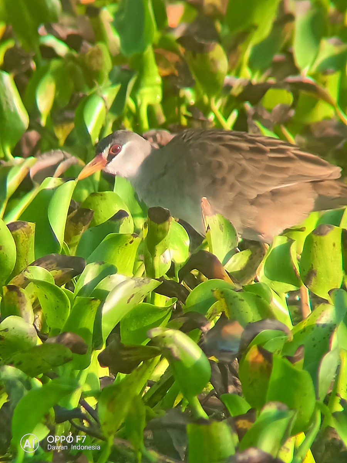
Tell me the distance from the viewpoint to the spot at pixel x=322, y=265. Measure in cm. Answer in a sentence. The spot at pixel x=322, y=265 appears at a camera distance of 53.4 centimetres.
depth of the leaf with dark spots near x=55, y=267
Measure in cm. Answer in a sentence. As far as I can tell, the leaf with dark spots near x=55, y=267 is 53.1 centimetres from the camera.
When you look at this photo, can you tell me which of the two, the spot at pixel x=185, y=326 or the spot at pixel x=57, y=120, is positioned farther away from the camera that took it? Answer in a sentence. From the camera's viewpoint, the farther of the spot at pixel x=185, y=326 and the spot at pixel x=57, y=120 is the spot at pixel x=57, y=120.
